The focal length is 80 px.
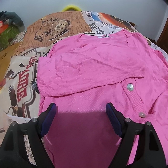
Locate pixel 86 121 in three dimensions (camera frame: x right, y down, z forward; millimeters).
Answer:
(4, 52, 104)

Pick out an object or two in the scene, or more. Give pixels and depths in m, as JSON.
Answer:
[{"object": "pink buttoned cardigan", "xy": [93, 72], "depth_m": 0.140}, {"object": "printed sheet", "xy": [20, 82], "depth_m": 0.157}]

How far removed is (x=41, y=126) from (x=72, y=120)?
50 millimetres

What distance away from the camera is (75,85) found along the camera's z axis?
0.132 m

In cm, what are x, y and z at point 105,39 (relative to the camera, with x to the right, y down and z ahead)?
(6.4, -13.3, 20.4)

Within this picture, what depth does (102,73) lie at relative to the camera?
139 millimetres

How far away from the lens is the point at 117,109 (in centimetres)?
10.9

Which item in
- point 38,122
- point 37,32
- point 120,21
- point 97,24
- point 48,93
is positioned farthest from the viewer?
point 120,21

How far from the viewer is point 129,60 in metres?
0.141

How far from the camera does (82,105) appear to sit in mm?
117

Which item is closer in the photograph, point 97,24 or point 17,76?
point 17,76

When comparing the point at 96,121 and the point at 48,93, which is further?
the point at 48,93

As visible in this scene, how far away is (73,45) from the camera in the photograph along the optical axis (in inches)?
7.88

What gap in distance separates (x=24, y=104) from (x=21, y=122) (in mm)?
41

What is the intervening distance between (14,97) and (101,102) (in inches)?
7.94

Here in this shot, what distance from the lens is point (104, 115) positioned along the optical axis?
0.349 ft

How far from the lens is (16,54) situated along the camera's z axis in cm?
27.4

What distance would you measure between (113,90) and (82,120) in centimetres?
6.9
